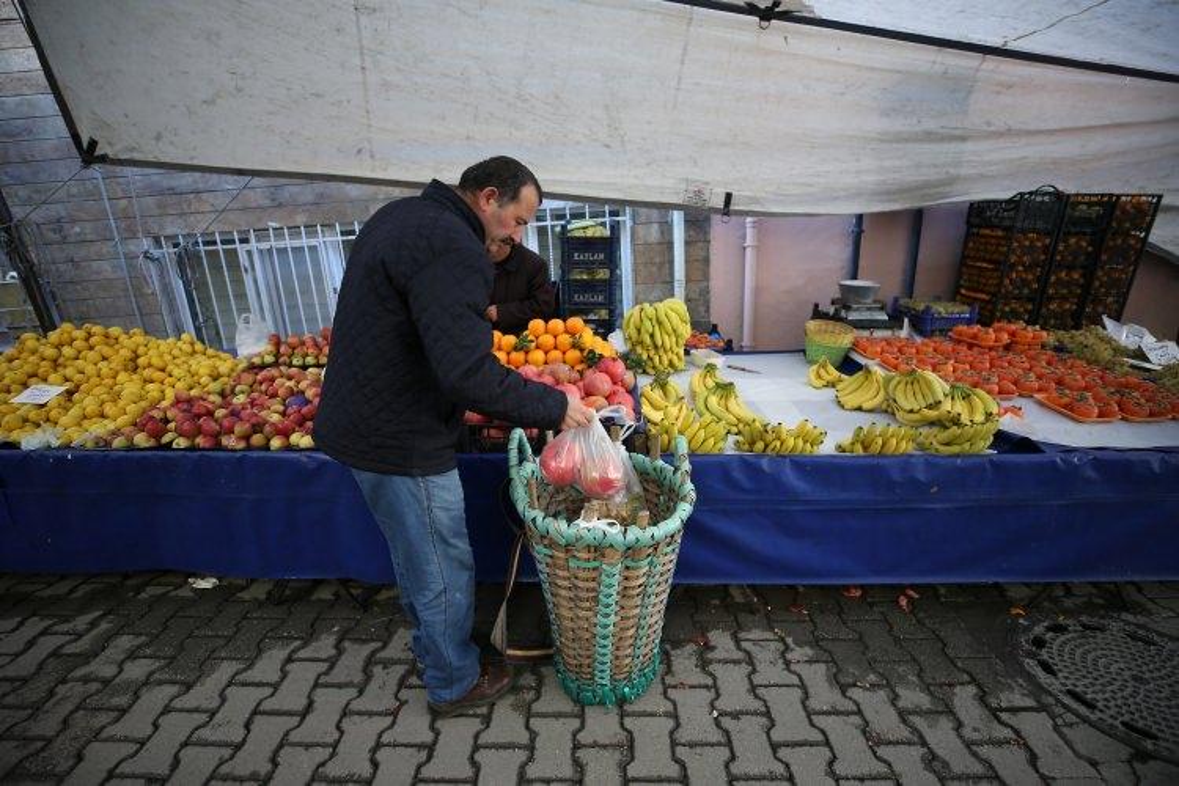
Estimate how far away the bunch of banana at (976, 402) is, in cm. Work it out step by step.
Endpoints: (947, 404), (999, 404)
Real size ~ 30.8 cm
Apparent size = 999 - 947 = 52 px
Focal length ~ 540 px
Depth = focal length * real size / apparent size = 540 * 30.8 / 52 = 319.8 cm
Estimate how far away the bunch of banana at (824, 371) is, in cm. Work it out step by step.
Endpoints: (807, 376), (846, 376)
Real size ~ 30.2 cm
Apparent size = 846 - 807 = 39 px
Depth = focal length * real size / apparent size = 540 * 30.2 / 39 = 418.2 cm
